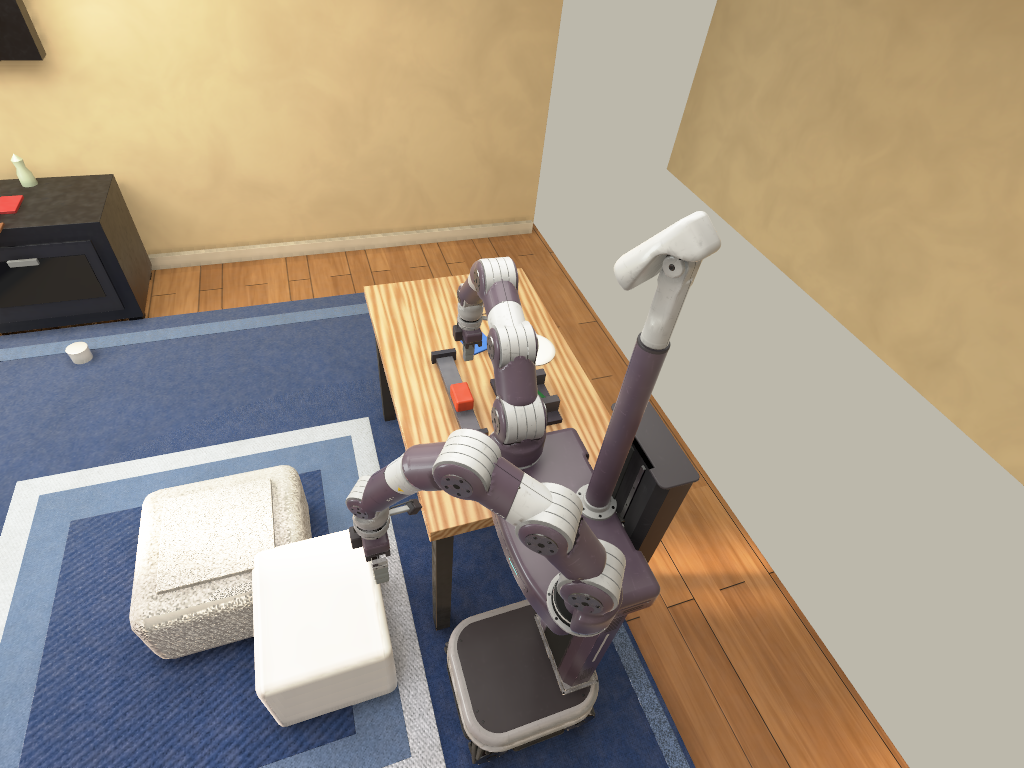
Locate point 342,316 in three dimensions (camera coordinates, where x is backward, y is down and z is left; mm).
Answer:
(-3353, -405, 1017)

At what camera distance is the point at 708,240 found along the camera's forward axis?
0.726 metres

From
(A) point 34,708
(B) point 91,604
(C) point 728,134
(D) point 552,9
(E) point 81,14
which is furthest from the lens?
(C) point 728,134

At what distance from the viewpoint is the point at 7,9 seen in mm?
2437

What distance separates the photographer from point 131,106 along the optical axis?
9.622ft

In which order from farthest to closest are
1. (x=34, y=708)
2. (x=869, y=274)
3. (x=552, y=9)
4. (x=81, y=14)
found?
1. (x=869, y=274)
2. (x=552, y=9)
3. (x=81, y=14)
4. (x=34, y=708)

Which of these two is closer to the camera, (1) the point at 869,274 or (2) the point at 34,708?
(2) the point at 34,708

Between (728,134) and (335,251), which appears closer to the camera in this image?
(335,251)

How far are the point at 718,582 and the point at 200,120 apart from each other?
3543 mm

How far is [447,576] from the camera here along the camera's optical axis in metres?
1.832

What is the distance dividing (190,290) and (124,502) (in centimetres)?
154.8

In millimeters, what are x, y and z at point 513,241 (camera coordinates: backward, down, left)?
(-4180, -1066, -11)

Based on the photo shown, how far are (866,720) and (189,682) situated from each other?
2.433 m

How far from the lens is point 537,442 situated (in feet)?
4.005

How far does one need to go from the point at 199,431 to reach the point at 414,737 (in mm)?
1707

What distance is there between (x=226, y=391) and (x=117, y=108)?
1595 millimetres

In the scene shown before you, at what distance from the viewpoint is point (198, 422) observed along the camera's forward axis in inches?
106.54

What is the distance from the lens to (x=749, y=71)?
165.72 inches

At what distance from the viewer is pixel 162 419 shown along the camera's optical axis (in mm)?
2698

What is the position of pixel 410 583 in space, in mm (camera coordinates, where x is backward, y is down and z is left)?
(-2246, 802, 408)

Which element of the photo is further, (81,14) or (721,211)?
(721,211)

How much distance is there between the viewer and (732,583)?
2.404m

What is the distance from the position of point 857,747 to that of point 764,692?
33.6 cm
